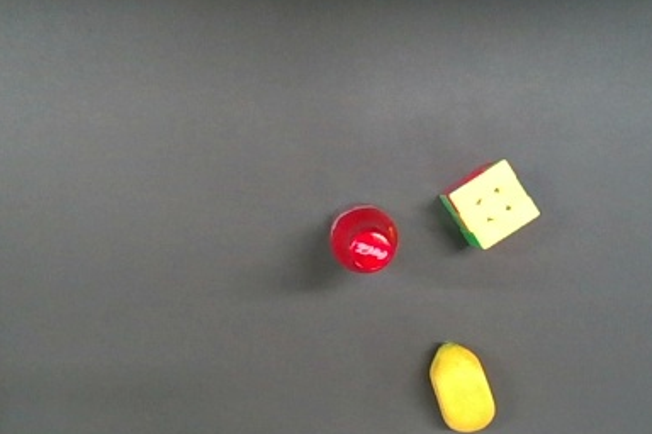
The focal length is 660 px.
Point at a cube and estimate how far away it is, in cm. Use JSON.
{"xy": [489, 202], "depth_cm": 55.2}
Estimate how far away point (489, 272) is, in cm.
61.2
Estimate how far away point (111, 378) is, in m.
0.632
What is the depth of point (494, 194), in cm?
55.1
